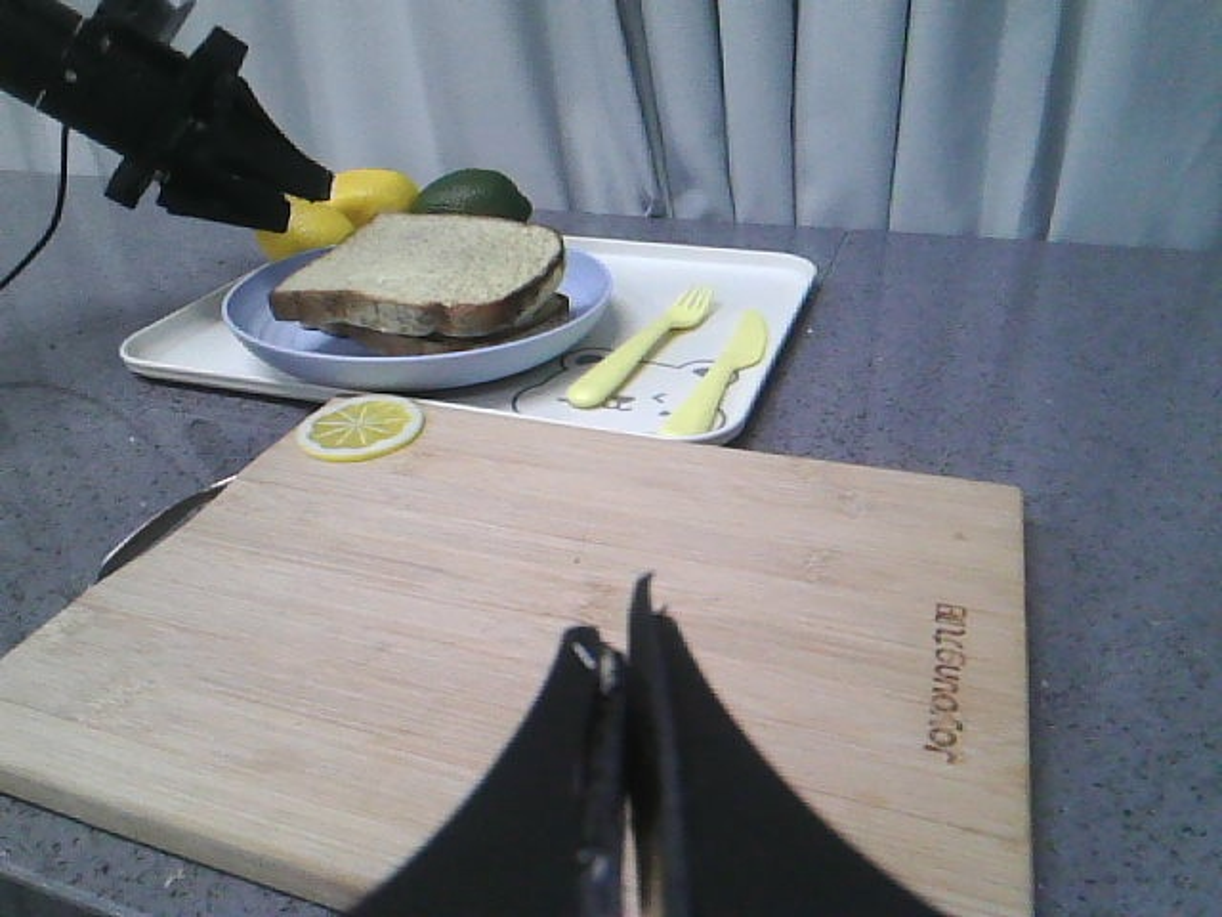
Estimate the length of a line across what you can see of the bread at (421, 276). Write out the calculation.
Physical size ~ 15.1 cm
Opposite edges: (291, 276), (560, 276)
Size in the image = 560 - 291 = 269 px
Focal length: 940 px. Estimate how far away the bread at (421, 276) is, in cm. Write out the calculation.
Distance from the camera = focal length * physical size / size in the image = 940 * 15.1 / 269 = 52.8 cm
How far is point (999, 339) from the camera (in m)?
0.544
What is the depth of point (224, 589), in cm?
34.9
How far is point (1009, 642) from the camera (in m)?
0.308
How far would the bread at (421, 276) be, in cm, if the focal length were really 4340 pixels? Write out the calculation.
Distance from the camera = focal length * physical size / size in the image = 4340 * 15.1 / 269 = 243.6 cm
